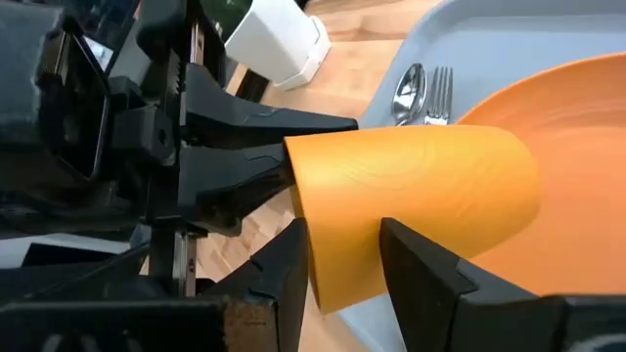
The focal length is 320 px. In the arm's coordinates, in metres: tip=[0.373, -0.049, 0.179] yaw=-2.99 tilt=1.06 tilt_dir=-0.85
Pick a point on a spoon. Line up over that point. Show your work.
Spoon: at (409, 83)
Spot straight below the gripper: (349, 229)
Error right in the picture ≈ -0.044 m (as if seen from straight overhead; perspective puts the point's pixel right of the landing spot)
Error up in the picture ≈ 0.212 m
Picture right, in the arm's axes = (cos(yaw), sin(yaw)) = (cos(-2.99), sin(-2.99)) = (-0.989, -0.151)
Picture up, in the arm's axes = (-sin(yaw), cos(yaw)) = (0.151, -0.989)
Move = error right × picture right + error up × picture up = -0.044 × (-0.989, -0.151) + 0.212 × (0.151, -0.989) = (0.076, -0.203) m
New position = tip + move = (0.373, -0.049) + (0.076, -0.203) = (0.449, -0.252) m
Distance to move = √(0.076² + (-0.203)²) = 0.217 m
Already lined up (within 0.02 m)? 0.217 ≥ 0.02, so no
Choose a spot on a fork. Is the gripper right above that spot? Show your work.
Fork: at (441, 83)
Spot straight below the gripper: (349, 229)
Error right in the picture ≈ -0.015 m (as if seen from straight overhead; perspective puts the point's pixel right of the landing spot)
Error up in the picture ≈ 0.202 m
Picture right, in the arm's axes = (cos(yaw), sin(yaw)) = (cos(-2.99), sin(-2.99)) = (-0.989, -0.151)
Picture up, in the arm's axes = (-sin(yaw), cos(yaw)) = (0.151, -0.989)
Move = error right × picture right + error up × picture up = -0.015 × (-0.989, -0.151) + 0.202 × (0.151, -0.989) = (0.045, -0.198) m
New position = tip + move = (0.373, -0.049) + (0.045, -0.198) = (0.418, -0.247) m
Distance to move = √(0.045² + (-0.198)²) = 0.203 m
Lined up (within 0.02 m)? 0.203 ≥ 0.02, so no
